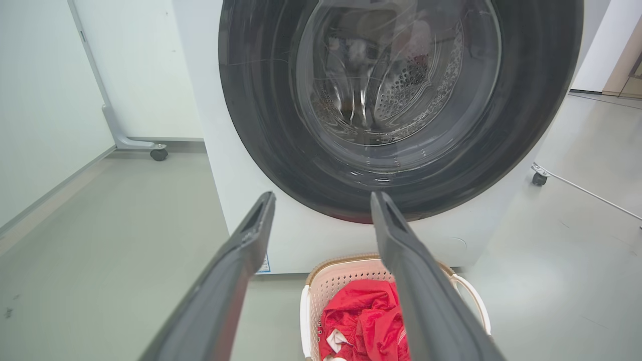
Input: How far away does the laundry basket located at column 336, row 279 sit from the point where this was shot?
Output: 50.5 cm.
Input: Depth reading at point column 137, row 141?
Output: 107.3 cm.
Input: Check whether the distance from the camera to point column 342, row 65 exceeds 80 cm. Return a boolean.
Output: False
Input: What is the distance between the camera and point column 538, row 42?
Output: 30.2 cm.
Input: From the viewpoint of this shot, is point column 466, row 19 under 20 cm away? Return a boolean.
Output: False
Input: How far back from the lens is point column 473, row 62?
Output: 34.6 cm.
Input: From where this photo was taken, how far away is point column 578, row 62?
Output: 33.5 cm.
